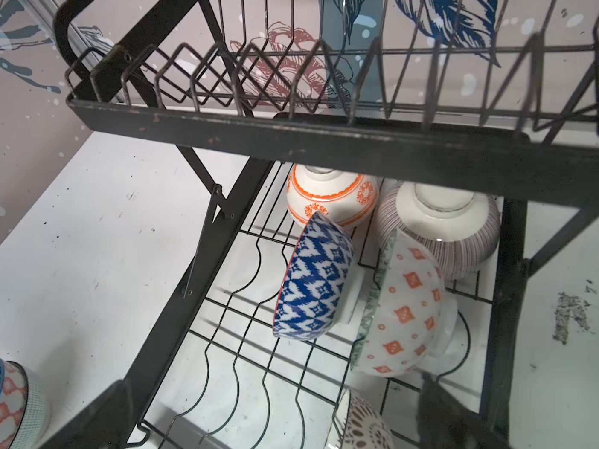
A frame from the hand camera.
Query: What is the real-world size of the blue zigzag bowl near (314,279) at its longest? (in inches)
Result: Best guess, 3.7 in.
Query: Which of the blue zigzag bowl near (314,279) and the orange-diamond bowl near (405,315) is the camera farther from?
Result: Farther: the blue zigzag bowl
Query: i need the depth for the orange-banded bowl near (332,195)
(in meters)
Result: Approximately 0.304 m.
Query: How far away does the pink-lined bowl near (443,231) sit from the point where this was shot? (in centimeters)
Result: Somewhere near 25.1 cm.
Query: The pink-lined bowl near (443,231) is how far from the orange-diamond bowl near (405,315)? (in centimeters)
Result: Close to 10.2 cm.
